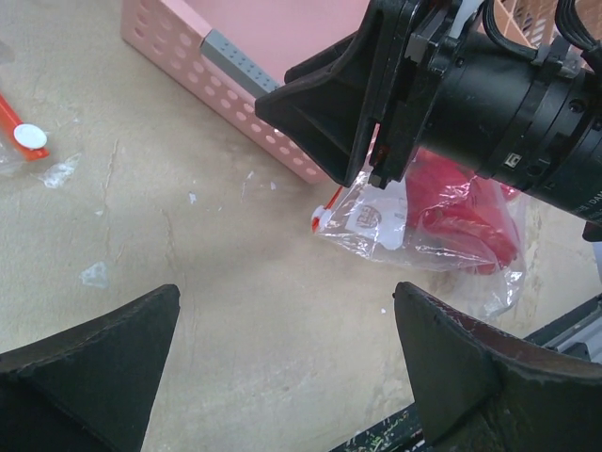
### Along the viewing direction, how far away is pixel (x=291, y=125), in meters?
0.215 meters

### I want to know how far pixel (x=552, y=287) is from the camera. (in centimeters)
55.2 centimeters

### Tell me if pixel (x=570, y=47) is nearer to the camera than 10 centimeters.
no

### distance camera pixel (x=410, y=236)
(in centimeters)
31.7 centimeters

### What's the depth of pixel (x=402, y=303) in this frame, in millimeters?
139 millimeters

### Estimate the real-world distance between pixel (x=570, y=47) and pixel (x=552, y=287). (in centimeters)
50.8 centimeters

